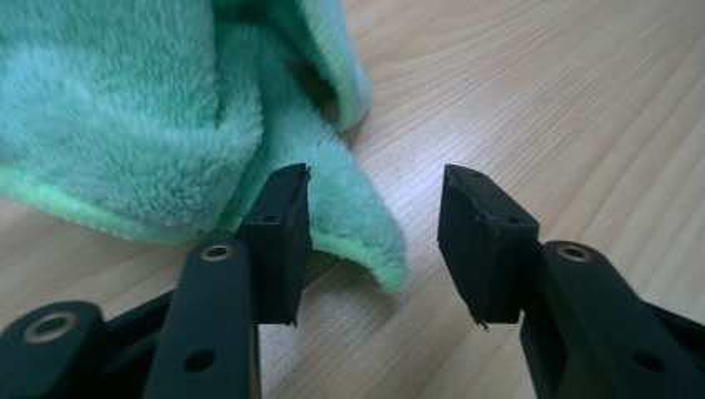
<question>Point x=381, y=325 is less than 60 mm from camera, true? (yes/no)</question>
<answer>No</answer>
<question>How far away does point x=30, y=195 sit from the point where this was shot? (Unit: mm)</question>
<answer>Somewhere near 98 mm.</answer>
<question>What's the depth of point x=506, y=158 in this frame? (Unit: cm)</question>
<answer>Maybe 15.3 cm.</answer>
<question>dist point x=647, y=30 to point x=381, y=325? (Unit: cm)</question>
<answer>About 21.2 cm apart.</answer>
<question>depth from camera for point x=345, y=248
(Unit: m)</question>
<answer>Approximately 0.104 m.</answer>
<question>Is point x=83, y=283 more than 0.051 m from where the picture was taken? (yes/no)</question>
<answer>Yes</answer>
